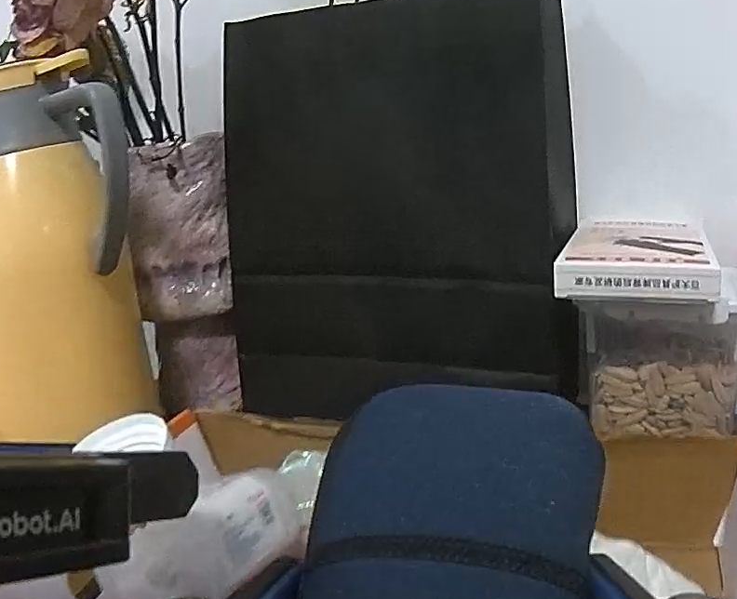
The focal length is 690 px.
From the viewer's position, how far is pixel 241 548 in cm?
27.2

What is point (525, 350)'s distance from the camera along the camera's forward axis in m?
0.448

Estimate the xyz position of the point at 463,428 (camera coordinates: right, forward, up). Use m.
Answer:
(0.021, 0.148, -0.028)

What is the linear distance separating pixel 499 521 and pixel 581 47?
46.4 centimetres

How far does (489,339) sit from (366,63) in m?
0.208

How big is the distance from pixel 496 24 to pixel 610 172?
167 mm

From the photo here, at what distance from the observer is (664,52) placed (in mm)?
472

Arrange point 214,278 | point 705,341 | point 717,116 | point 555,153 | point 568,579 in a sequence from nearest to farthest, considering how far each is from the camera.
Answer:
point 568,579 → point 705,341 → point 555,153 → point 717,116 → point 214,278

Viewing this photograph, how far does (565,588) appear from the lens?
0.114m

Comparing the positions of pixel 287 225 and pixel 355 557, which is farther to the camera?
pixel 287 225

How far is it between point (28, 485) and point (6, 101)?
0.406m

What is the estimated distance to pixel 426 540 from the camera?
122 millimetres

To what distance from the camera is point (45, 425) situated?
1.421ft

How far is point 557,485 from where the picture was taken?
0.134 metres

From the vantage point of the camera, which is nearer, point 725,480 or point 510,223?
point 725,480

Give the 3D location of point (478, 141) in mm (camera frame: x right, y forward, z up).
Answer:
(68, 433, 102)

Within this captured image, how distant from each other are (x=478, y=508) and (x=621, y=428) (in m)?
0.338

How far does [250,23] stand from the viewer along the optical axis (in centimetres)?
49.4

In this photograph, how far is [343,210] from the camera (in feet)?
1.611

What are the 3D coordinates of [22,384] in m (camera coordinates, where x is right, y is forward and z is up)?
(-0.236, 0.427, -0.050)

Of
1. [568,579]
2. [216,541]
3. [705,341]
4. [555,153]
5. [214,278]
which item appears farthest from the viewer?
[214,278]

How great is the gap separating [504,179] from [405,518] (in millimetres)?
333

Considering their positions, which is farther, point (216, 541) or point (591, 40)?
point (591, 40)
